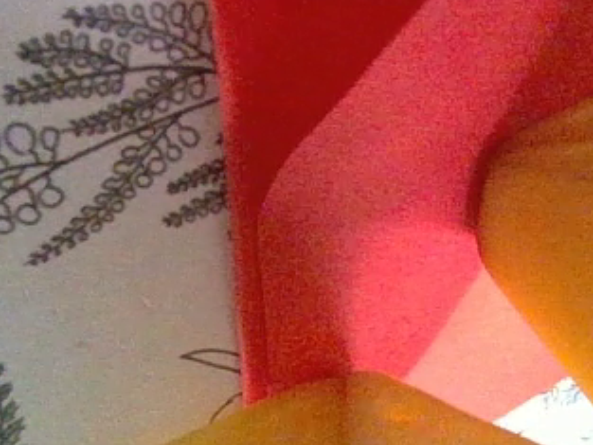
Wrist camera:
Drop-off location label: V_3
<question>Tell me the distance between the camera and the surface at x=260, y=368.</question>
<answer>8.4 cm</answer>
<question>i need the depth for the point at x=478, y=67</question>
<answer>7.8 cm</answer>
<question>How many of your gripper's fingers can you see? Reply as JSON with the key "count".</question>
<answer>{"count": 2}</answer>
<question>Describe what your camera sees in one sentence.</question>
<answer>A flat red item with shadows across it lies on a pale surface printed with dark outlines of leafy branches, with orange-yellow gripper fingers at the edges of the view.</answer>
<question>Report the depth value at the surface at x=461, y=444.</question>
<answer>7.4 cm</answer>
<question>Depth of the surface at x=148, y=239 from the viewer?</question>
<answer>7.0 cm</answer>
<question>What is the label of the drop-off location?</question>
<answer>V_3</answer>
